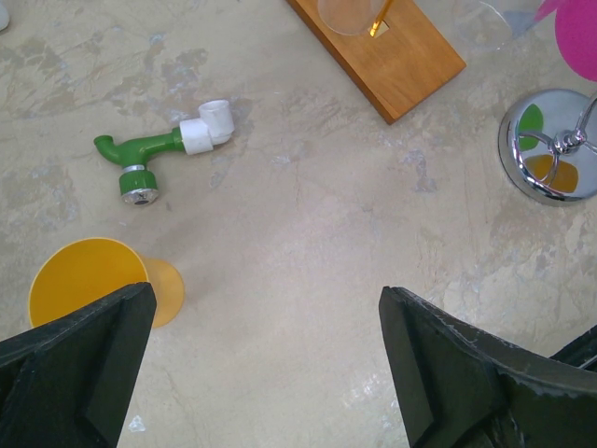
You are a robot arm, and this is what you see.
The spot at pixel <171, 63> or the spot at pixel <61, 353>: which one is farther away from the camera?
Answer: The spot at pixel <171, 63>
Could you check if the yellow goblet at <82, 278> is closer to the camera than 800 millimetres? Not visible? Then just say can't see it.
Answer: Yes
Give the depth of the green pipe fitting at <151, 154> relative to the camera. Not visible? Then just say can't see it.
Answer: Approximately 436 millimetres
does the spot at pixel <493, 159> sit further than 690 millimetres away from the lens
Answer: No
